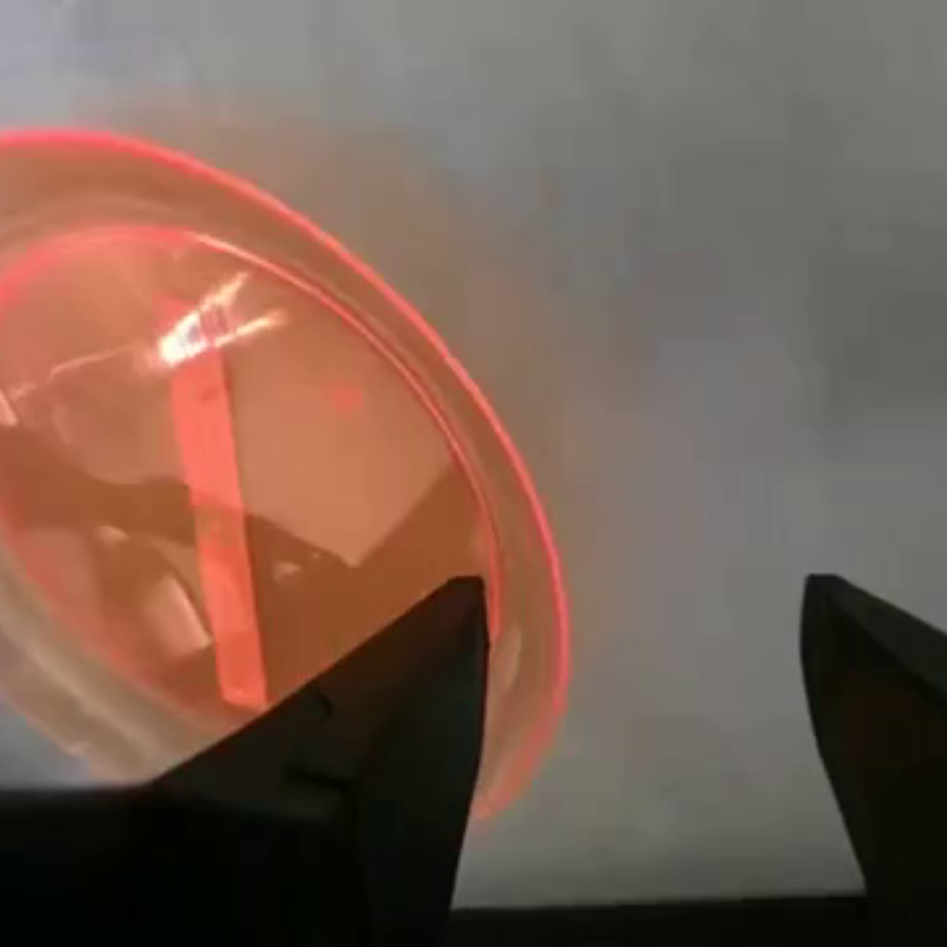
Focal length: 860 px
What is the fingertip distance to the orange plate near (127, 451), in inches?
Something like 5.6 in.
